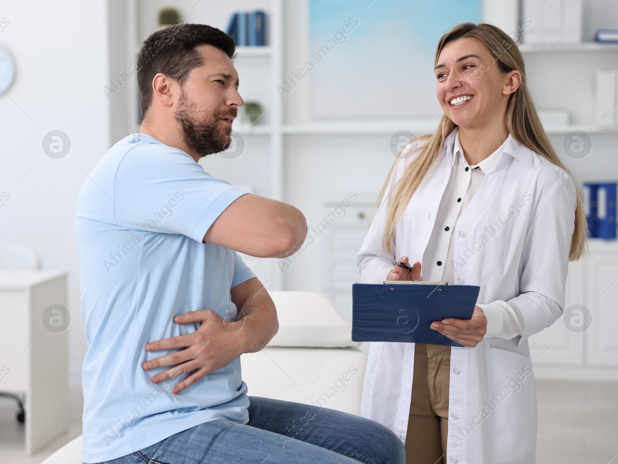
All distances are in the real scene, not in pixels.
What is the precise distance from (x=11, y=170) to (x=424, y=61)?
8.45 ft

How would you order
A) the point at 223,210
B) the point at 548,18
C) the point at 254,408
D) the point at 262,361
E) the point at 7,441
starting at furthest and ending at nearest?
the point at 548,18
the point at 7,441
the point at 262,361
the point at 254,408
the point at 223,210

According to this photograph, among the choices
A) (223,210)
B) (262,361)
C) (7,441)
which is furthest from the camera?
(7,441)

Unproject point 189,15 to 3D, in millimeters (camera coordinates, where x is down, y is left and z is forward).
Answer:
(-1379, 765, 3678)

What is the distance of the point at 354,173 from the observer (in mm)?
3686

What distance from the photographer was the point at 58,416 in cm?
259

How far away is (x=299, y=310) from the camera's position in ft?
7.92

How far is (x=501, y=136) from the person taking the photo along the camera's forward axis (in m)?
1.39

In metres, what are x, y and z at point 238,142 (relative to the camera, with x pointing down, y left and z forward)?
(-0.57, 0.45, 3.66)

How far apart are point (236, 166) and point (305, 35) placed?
0.93 m

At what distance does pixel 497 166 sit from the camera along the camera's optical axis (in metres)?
1.34

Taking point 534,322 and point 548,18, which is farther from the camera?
point 548,18

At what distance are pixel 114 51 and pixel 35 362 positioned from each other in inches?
75.4

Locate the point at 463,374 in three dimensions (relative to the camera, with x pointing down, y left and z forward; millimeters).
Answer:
(316, -344, 1272)

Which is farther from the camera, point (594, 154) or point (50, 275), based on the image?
point (594, 154)

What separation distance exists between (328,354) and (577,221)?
1149mm

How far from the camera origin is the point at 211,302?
41.1 inches

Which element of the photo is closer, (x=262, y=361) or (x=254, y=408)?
(x=254, y=408)

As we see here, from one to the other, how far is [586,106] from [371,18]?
4.60 feet

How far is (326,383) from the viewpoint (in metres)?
1.92

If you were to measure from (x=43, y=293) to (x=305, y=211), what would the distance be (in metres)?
1.72

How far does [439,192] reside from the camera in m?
1.39

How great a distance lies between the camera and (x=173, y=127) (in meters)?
1.10
